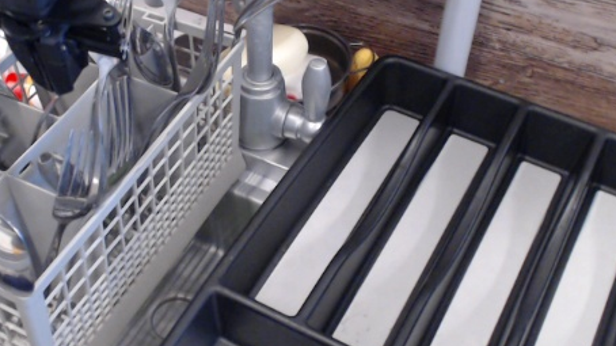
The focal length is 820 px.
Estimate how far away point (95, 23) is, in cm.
42.7
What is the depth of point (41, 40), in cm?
44.6
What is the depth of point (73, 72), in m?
0.485
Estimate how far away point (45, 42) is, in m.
0.444
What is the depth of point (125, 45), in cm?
44.9
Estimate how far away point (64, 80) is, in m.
0.473
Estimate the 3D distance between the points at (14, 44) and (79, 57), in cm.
4.3
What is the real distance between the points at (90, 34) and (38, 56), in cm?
4.6
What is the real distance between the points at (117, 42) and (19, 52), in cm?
6.1
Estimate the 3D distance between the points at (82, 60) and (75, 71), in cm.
0.9
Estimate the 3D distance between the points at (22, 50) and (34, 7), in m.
0.041
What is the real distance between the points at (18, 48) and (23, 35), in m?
0.009
